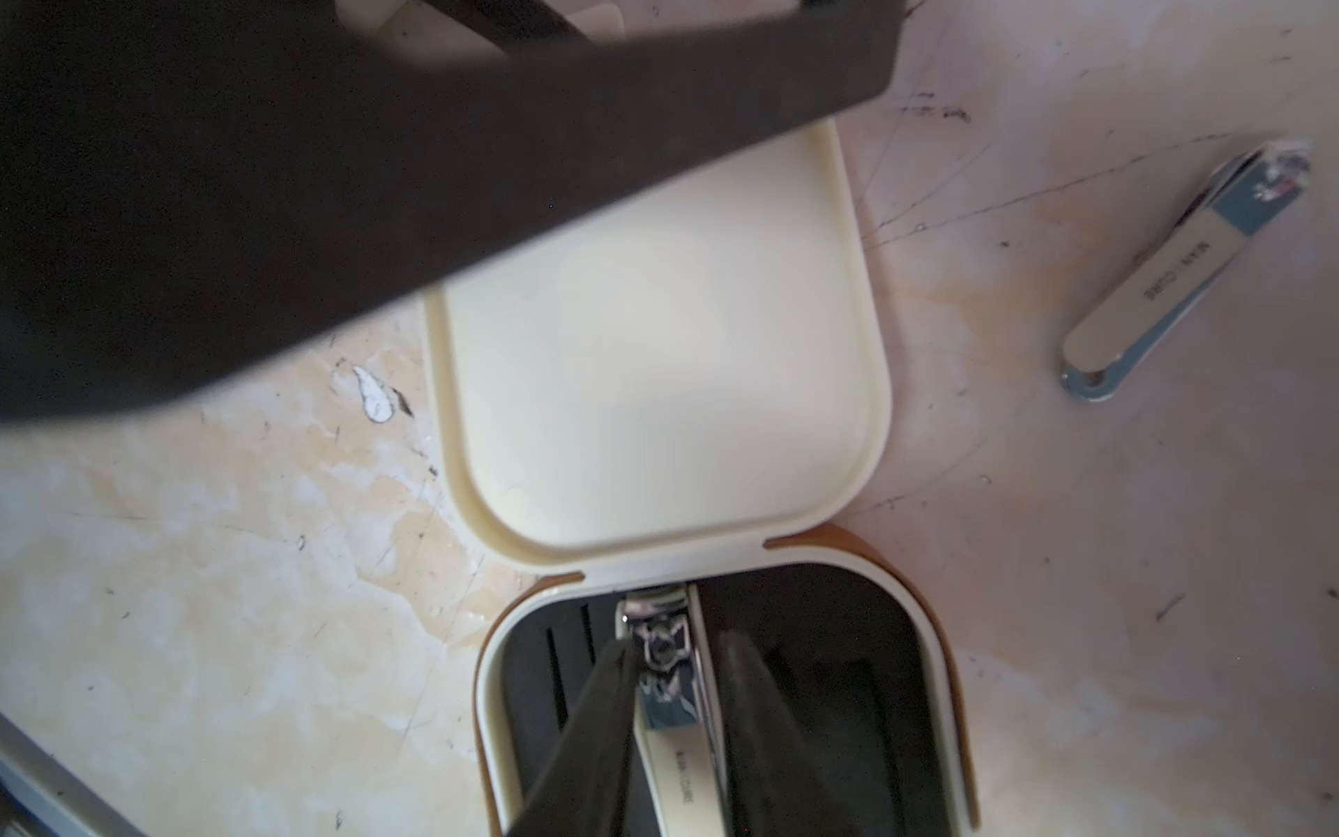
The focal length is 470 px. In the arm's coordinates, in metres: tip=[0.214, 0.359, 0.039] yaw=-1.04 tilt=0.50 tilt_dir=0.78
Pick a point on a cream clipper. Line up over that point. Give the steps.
Cream clipper: at (674, 724)
Spot straight below the gripper: (673, 675)
Offset right in the picture ≈ 0.000 m
Offset up in the picture ≈ -0.009 m
Picture right, in the arm's axes = (cos(yaw), sin(yaw)) = (cos(-1.04), sin(-1.04)) = (0.506, -0.862)
Picture up, in the arm's axes = (-sin(yaw), cos(yaw)) = (0.862, 0.506)
Move = offset right * picture right + offset up * picture up = 0.000 * (0.506, -0.862) + (-0.009) * (0.862, 0.506) = (-0.008, -0.005) m
Target = tip + move = (0.214, 0.359) + (-0.008, -0.005) = (0.206, 0.354) m
Length of the move = sqrt((-0.008)^2 + (-0.005)^2) = 0.009 m
Lined up to begin with (within 0.02 m)? 0.009 < 0.02, so yes
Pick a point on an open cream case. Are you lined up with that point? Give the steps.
Open cream case: at (653, 347)
Spot straight below the gripper: (673, 675)
Offset right in the picture ≈ -0.008 m
Offset up in the picture ≈ 0.066 m
Picture right, in the arm's axes = (cos(yaw), sin(yaw)) = (cos(-1.04), sin(-1.04)) = (0.506, -0.862)
Picture up, in the arm's axes = (-sin(yaw), cos(yaw)) = (0.862, 0.506)
Move = offset right * picture right + offset up * picture up = -0.008 * (0.506, -0.862) + 0.066 * (0.862, 0.506) = (0.053, 0.040) m
Target = tip + move = (0.214, 0.359) + (0.053, 0.040) = (0.267, 0.399) m
Length of the move = sqrt(0.053^2 + 0.040^2) = 0.066 m
Lined up (within 0.02 m)? 0.066 >= 0.02, so no
